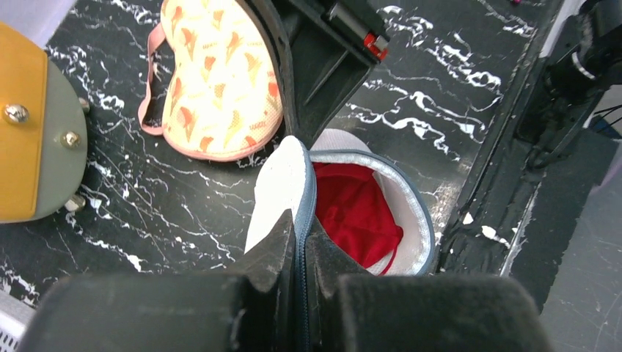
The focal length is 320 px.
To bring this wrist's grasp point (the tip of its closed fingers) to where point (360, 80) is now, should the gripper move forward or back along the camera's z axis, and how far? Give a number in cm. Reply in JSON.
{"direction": "forward", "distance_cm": 7.1}

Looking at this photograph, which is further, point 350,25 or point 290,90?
point 290,90

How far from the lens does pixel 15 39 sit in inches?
14.60

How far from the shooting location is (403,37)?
46.1 centimetres

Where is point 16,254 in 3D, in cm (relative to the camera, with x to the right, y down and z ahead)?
(-41.9, 10.9, 45.4)

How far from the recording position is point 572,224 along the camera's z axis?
379 mm

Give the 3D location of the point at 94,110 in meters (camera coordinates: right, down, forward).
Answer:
(-0.331, -0.108, 0.494)

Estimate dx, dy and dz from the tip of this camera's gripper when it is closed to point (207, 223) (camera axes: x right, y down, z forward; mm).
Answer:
(-132, 42, 283)

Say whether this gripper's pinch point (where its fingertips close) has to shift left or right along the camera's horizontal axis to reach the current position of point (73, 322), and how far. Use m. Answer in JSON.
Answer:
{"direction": "left", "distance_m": 0.021}

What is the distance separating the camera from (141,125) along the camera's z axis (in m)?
0.460

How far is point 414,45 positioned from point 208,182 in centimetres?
35.4

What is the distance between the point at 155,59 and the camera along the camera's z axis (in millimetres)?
502

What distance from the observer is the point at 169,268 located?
0.424 metres

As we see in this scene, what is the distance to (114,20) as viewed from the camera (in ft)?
1.739

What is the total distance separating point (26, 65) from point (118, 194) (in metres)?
0.189

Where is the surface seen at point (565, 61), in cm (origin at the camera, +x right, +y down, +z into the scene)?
(31.2, -14.1, 37.6)

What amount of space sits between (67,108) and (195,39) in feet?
0.654

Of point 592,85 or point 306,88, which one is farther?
point 592,85

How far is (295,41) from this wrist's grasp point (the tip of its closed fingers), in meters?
0.122

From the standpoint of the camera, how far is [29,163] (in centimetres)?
35.8

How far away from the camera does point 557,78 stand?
0.392m

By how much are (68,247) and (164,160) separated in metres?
0.183

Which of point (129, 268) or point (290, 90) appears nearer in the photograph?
point (290, 90)

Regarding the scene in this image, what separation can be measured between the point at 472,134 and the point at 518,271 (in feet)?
0.584

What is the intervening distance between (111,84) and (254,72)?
0.259m

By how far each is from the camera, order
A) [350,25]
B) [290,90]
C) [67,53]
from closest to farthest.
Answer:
1. [350,25]
2. [290,90]
3. [67,53]

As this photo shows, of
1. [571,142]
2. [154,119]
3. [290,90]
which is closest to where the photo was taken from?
[290,90]
